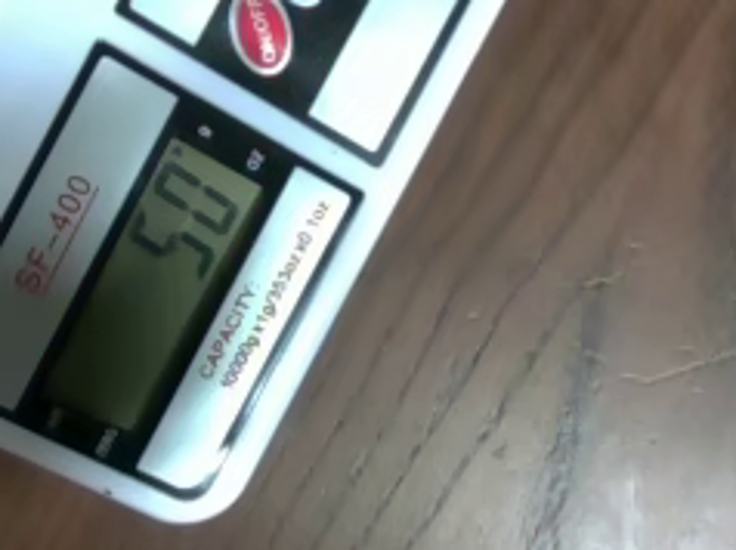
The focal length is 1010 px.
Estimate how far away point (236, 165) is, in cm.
18.5
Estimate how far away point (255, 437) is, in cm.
19.3
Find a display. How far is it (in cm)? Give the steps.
Position in the image: (165, 270)
Edge pixels: (90, 413), (221, 165)
Size in pixels = √((221 − 90)² + (413 − 165)²) = 280 px
Physical size ≈ 5.2 cm
Distance = focal length × physical size ÷ size in pixels = 1010 × 5.2 ÷ 280 = 18.8 cm
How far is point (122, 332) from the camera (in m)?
0.184
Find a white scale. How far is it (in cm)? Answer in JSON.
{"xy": [63, 254], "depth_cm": 18.0}
